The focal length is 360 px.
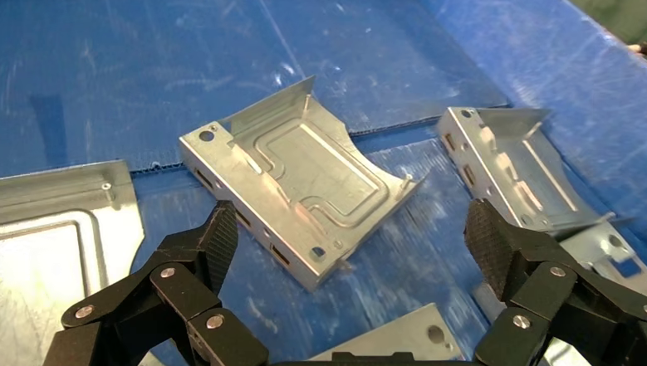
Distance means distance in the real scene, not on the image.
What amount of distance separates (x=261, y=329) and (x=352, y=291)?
0.052m

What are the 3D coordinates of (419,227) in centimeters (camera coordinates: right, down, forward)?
(6.2, 2.9, 23.2)

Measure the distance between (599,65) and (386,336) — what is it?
0.923 ft

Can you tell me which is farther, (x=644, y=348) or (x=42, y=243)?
(x=42, y=243)

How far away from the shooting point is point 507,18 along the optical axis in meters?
0.342

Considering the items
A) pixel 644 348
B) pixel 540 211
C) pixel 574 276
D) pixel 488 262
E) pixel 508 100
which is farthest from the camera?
pixel 508 100

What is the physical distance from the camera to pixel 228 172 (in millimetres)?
194

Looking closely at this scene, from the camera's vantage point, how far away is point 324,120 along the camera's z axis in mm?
264

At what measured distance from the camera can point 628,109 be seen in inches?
10.75

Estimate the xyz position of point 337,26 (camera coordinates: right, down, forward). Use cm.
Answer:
(1.4, -15.0, 35.1)

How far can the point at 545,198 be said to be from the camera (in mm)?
272

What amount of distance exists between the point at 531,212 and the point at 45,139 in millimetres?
298

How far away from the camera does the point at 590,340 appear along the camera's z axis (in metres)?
0.096

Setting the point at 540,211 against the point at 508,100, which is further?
the point at 508,100

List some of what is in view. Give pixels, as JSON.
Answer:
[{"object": "tilted bracket", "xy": [296, 195]}]

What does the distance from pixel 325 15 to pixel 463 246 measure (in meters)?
0.258

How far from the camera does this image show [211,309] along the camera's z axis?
89mm

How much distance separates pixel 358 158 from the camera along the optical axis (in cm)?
25.1
